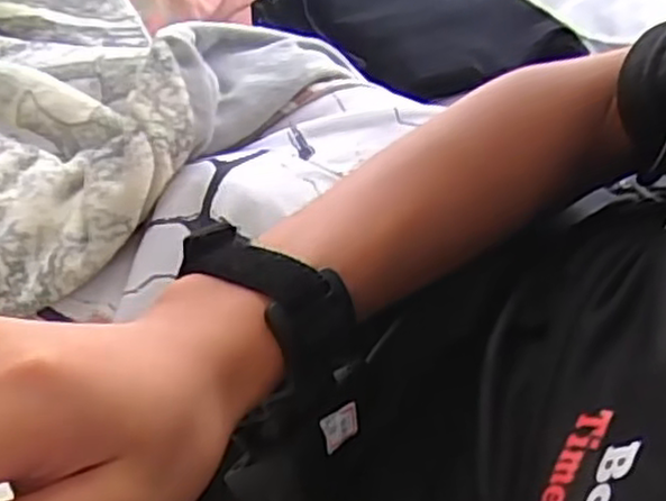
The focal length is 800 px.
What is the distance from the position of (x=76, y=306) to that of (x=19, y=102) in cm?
21.9

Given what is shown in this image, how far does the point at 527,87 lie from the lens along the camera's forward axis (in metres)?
0.372

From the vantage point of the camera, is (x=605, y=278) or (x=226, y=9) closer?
(x=605, y=278)

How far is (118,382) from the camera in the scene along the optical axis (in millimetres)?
200

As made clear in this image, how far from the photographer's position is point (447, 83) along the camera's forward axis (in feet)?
2.486

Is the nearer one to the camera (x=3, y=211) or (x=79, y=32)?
(x=3, y=211)

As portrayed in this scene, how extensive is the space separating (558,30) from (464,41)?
0.357 ft

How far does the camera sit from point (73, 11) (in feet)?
2.483

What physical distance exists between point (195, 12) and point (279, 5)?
100 mm

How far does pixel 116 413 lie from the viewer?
19.7 centimetres

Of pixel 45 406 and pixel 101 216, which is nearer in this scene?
pixel 45 406

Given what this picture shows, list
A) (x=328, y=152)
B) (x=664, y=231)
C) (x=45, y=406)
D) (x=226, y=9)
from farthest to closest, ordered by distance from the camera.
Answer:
(x=226, y=9) → (x=328, y=152) → (x=664, y=231) → (x=45, y=406)

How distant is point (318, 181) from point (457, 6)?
0.440m

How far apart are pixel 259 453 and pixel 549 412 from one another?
0.106 m

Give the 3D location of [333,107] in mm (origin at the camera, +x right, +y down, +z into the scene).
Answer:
(0, -94, 527)

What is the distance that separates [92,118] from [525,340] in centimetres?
35.9

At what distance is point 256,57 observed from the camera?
55.8 centimetres

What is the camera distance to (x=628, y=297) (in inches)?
11.79

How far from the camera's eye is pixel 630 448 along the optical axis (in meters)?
0.248

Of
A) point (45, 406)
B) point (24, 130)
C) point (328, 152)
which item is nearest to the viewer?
point (45, 406)

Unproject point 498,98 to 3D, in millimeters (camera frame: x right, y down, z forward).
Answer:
(76, -70, 364)

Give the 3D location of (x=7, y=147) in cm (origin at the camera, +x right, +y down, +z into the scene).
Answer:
(-19.2, -6.1, 47.4)

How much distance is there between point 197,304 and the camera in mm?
265
